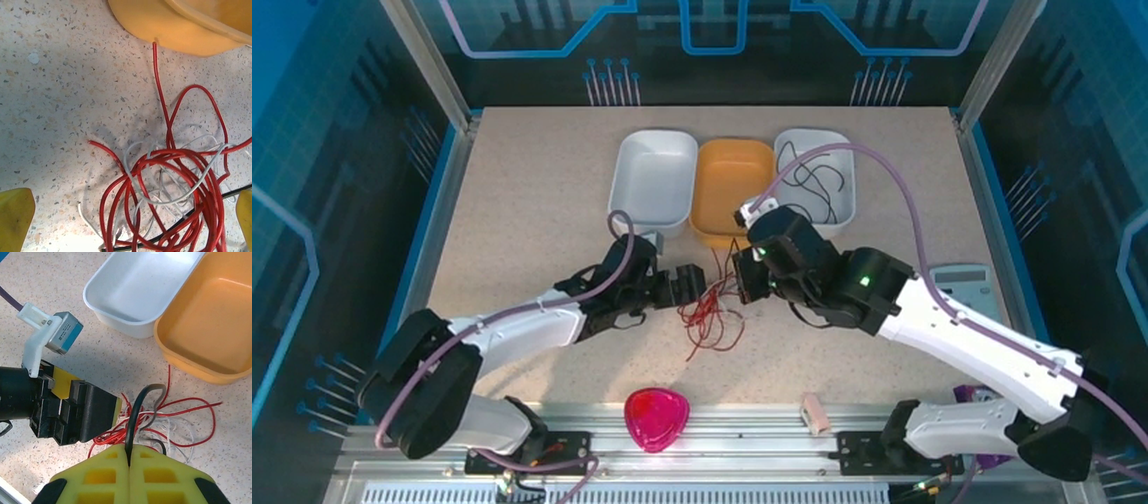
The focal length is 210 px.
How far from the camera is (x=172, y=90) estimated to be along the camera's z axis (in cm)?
20.3

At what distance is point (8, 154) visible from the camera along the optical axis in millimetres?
128

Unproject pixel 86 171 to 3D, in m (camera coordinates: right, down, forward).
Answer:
(-0.029, 0.034, 0.152)

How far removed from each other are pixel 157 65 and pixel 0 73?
130 mm

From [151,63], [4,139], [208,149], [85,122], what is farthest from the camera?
[208,149]

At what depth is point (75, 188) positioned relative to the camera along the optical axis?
0.147m

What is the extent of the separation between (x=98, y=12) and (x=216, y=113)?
6.49 inches

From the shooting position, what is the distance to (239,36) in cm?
14.9

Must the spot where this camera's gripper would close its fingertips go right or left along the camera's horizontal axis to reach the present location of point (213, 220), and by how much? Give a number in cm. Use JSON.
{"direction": "right", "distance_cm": 5.1}

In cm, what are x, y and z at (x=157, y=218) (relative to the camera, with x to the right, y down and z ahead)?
(2.7, 7.7, 17.0)

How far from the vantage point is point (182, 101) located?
20.8 cm

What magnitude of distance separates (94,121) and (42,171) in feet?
0.168

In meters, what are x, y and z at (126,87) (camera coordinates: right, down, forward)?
(0.001, -0.033, 0.176)

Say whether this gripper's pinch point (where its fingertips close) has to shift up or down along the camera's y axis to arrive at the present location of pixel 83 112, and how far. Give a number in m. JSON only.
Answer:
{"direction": "up", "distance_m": 0.045}

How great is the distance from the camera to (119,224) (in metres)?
0.161

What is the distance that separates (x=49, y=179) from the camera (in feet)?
0.455

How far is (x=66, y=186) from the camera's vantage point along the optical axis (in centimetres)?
14.4

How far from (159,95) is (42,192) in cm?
12.6

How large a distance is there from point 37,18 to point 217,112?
7.86 inches

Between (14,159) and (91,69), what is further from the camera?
(91,69)

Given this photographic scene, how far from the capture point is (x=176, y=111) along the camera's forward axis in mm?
199

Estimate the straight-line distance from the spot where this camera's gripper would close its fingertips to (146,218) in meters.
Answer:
0.094

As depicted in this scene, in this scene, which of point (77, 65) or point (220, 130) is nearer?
point (77, 65)

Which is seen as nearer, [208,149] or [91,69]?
[91,69]

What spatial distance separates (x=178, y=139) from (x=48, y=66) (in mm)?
132

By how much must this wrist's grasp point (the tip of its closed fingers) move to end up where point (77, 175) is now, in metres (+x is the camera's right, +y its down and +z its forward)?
(-0.039, 0.002, 0.056)

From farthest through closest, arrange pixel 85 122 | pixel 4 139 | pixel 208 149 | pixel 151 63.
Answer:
pixel 208 149, pixel 151 63, pixel 85 122, pixel 4 139
